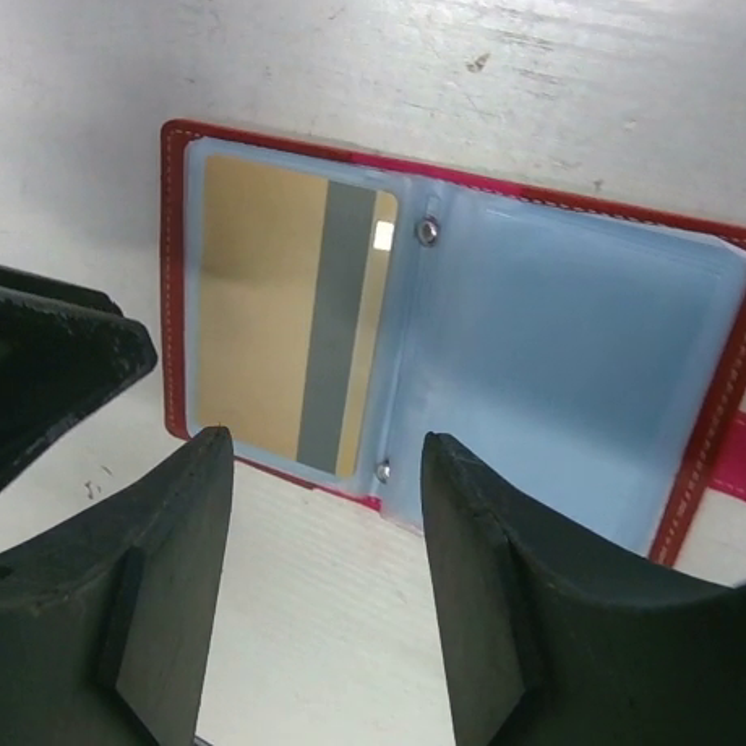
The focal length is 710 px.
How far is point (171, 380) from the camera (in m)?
0.235
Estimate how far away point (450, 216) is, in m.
0.172
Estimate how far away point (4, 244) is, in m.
0.247
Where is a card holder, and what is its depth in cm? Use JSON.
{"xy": [407, 299], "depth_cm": 18.2}
